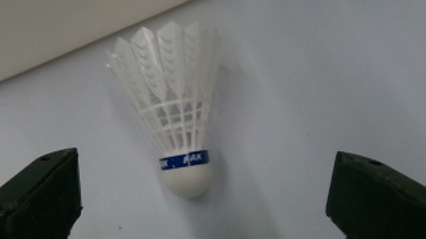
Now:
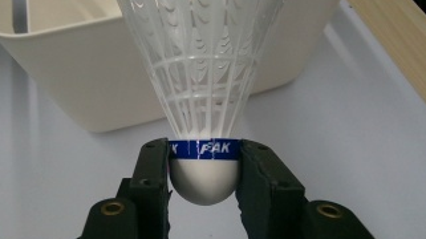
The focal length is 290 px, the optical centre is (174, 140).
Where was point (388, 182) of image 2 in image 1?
[405, 112]
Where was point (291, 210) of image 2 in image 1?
on the gripper
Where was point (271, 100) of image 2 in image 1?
[213, 13]
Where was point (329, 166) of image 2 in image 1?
[307, 100]
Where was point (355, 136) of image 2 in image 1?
[346, 47]
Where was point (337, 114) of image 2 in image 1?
[317, 19]
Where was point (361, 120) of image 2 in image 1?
[356, 21]
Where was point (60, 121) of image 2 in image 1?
out of view
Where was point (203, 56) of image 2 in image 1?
moved
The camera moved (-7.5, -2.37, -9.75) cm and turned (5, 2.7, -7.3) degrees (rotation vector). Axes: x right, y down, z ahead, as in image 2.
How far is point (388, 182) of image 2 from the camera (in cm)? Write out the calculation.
In image 1: (405, 112)
Lens distortion: small
With the camera's turn undone = (405, 112) rotated by (-5, -2.7, 7.3) degrees = (383, 166)
Shift in y = 166 - 182 = -16 px
Pixels from centre = 166 - 140 = 26 px
Depth = (focal length * move down - pixels from centre * move ahead) / shift = (290 * (-2.37) - 26 * (-9.75)) / (-16) = (-687.3 - (-253.5)) / (-16) = -433.8 / (-16) = 27.1 cm
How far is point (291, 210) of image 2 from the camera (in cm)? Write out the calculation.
In image 1: it moves with the camera, so can't triangulate
Estimated depth ~ 7.2 cm
